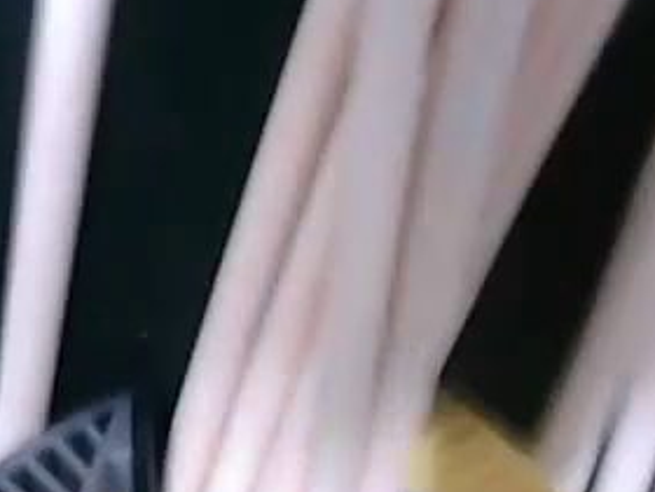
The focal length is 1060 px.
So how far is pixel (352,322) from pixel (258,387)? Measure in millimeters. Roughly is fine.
16 mm
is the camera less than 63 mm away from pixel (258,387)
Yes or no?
no
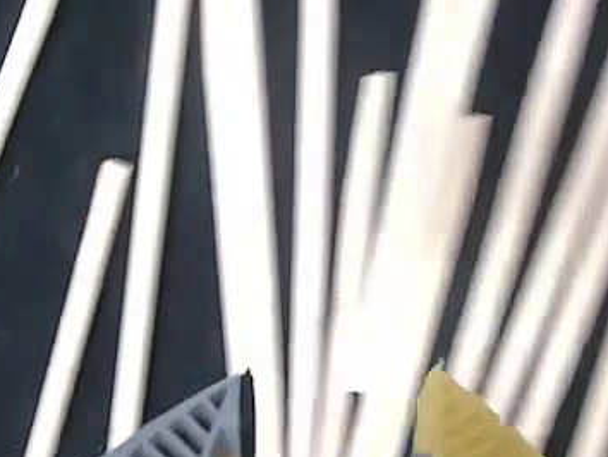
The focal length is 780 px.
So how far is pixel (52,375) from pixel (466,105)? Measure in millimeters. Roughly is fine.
114 mm
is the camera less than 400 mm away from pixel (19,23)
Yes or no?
yes
